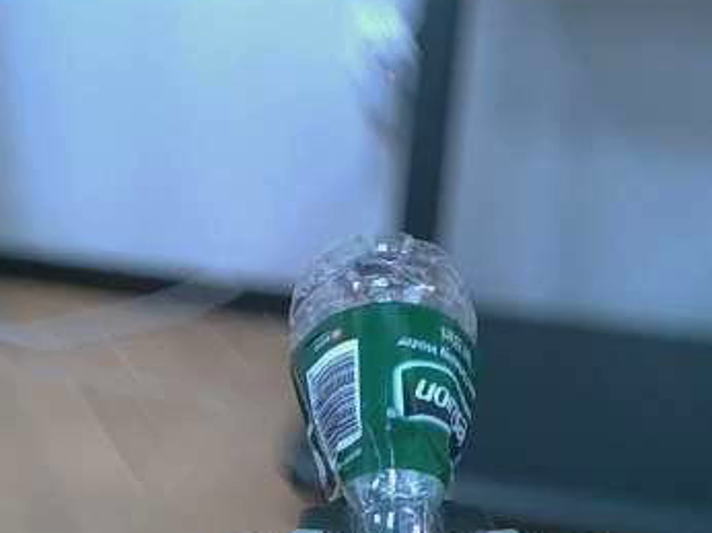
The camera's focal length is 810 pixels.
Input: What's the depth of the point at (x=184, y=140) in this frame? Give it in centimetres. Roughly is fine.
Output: about 111 cm
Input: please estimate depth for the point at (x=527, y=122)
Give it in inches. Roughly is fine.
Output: about 40 in
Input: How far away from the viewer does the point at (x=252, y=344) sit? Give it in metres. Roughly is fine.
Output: about 1.10 m
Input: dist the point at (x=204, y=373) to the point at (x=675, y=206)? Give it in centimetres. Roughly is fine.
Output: about 62 cm
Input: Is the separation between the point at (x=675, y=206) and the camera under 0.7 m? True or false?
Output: false
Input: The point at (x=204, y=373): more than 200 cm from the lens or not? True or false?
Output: false
